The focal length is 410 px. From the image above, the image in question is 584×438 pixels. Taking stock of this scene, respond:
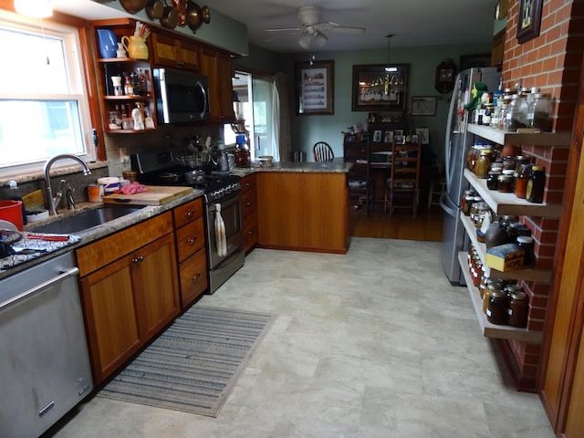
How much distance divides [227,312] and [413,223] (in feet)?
10.3

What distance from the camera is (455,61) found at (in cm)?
617

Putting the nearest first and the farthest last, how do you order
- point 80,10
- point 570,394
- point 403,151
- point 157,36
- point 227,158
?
point 570,394 → point 80,10 → point 157,36 → point 227,158 → point 403,151

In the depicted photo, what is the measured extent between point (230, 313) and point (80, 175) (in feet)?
4.52

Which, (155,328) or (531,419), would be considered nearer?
(531,419)

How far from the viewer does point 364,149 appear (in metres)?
6.08

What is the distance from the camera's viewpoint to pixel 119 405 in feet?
6.64

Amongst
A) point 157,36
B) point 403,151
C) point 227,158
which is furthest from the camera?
point 403,151

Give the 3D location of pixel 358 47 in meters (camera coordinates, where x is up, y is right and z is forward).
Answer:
(2.67, 1.03, 6.33)

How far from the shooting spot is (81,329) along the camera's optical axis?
1.93m

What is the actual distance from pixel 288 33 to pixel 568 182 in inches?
157

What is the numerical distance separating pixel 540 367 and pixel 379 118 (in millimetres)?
5029

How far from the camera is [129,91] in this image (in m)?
2.78

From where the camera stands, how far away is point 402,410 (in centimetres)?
196

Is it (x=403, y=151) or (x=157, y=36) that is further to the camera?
(x=403, y=151)

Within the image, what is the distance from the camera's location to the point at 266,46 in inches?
235

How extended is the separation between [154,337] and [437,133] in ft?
17.8

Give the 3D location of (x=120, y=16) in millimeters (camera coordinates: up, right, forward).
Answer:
(1310, -1108, 2631)

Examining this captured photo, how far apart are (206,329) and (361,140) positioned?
4293mm

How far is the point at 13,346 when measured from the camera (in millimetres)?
1578

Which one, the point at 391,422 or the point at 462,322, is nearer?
the point at 391,422

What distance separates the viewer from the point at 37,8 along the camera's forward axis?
2.10 m

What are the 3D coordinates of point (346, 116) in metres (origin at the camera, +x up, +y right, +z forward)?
(1.72, 0.91, 6.80)
